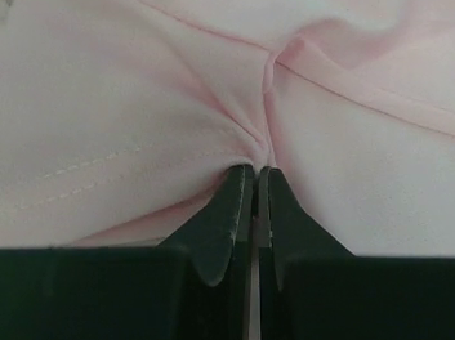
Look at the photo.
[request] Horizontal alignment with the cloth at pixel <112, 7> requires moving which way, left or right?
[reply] Confirmed: left.
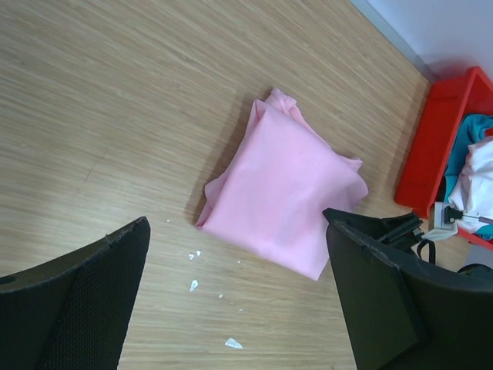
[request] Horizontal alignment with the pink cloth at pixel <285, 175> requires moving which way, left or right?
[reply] Confirmed: right.
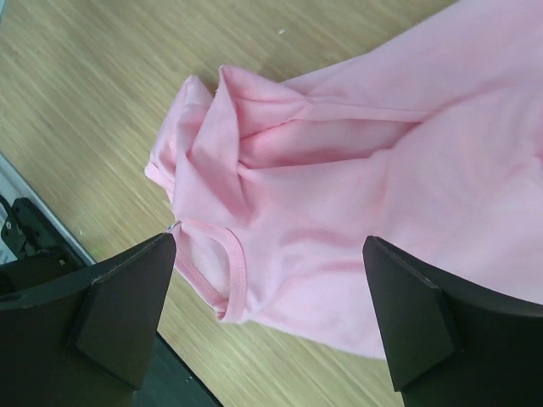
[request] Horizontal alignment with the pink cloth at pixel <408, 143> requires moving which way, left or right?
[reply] Confirmed: right.
